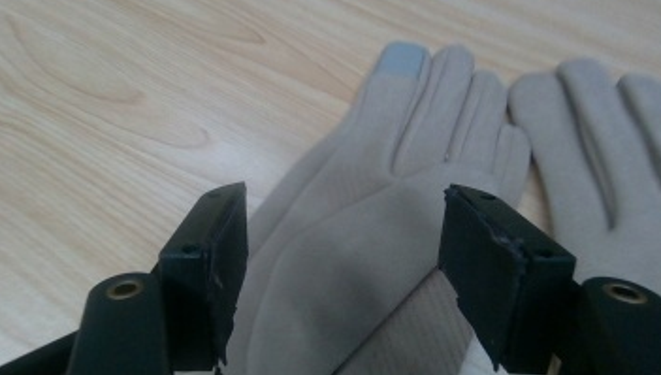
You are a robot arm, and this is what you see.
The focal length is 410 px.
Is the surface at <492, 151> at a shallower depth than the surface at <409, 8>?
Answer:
Yep.
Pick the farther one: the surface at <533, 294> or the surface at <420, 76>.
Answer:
The surface at <420, 76>, I'd say.
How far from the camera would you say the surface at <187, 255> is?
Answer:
The camera is 6.8 cm from the surface at <187, 255>.
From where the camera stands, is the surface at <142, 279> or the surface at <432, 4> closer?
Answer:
Closer: the surface at <142, 279>
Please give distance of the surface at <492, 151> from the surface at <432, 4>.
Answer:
About 10.0 cm.
